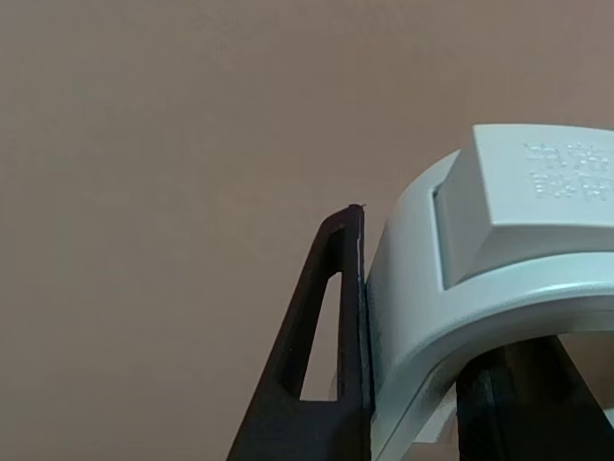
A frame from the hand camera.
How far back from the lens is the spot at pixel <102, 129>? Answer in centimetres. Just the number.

24.9

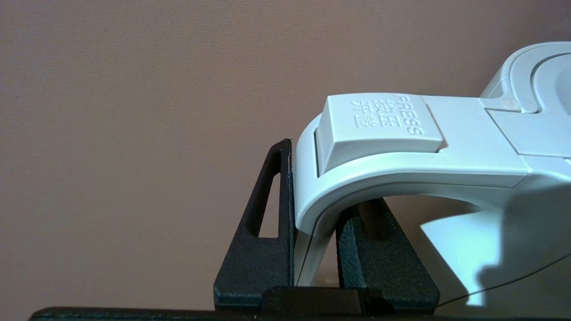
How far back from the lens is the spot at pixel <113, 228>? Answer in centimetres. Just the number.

33.8

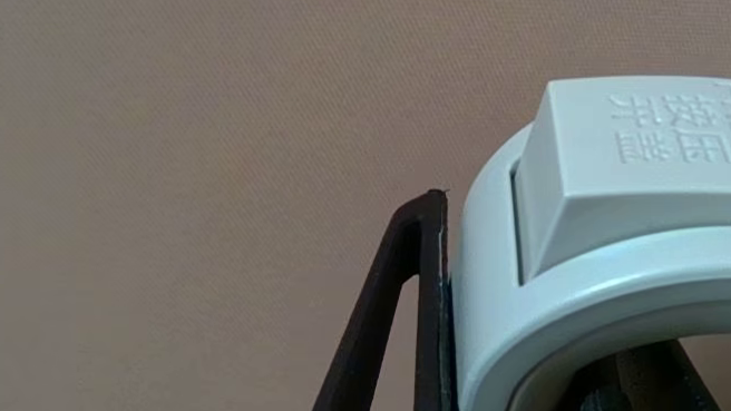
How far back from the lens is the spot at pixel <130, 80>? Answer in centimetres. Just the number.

25.0

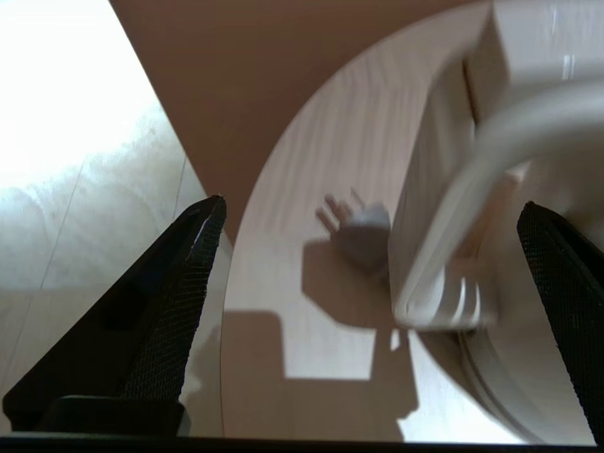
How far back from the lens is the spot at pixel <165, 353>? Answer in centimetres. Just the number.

8.6

